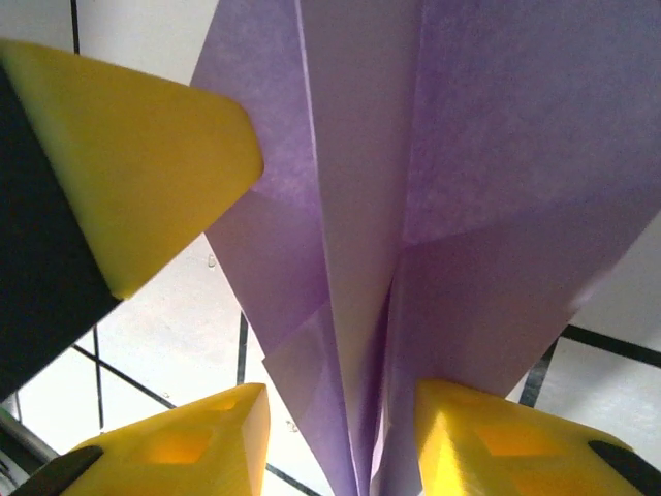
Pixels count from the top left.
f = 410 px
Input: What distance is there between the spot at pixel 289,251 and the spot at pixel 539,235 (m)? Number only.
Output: 0.068
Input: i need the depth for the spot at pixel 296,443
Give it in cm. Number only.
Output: 16.1
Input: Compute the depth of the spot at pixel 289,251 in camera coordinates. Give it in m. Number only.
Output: 0.124
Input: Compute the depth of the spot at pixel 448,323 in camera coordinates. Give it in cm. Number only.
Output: 10.6
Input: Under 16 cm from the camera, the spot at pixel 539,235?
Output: yes
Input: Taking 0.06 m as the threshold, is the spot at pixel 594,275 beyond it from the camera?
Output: yes
